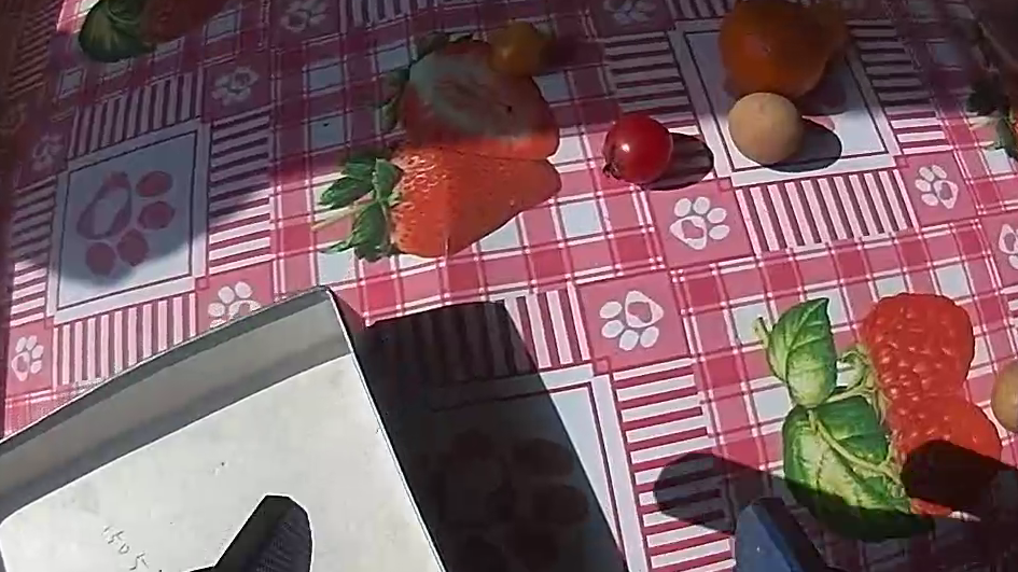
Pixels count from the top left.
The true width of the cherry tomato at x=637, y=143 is 2.1 cm.
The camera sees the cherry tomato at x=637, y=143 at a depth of 19.7 cm.
